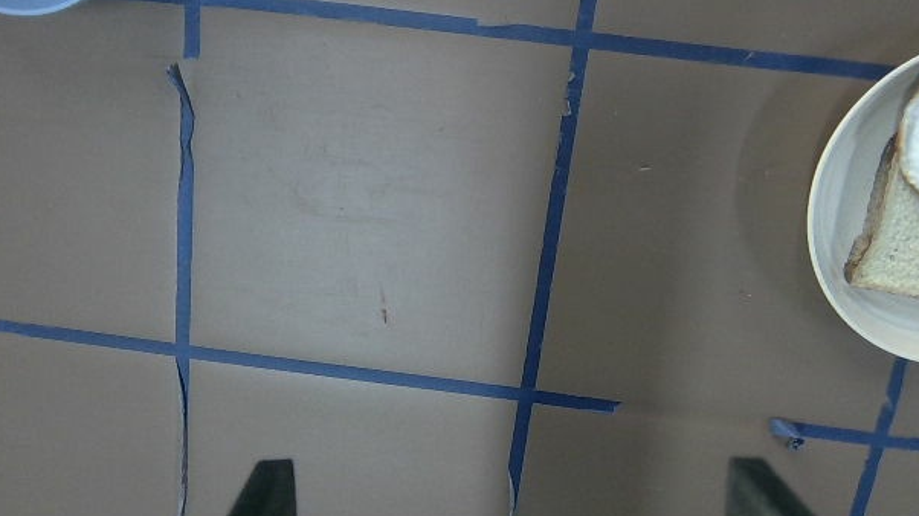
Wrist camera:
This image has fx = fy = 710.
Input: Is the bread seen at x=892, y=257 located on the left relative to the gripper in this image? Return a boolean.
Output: False
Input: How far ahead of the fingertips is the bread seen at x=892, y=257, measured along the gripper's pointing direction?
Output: 0.271 m.
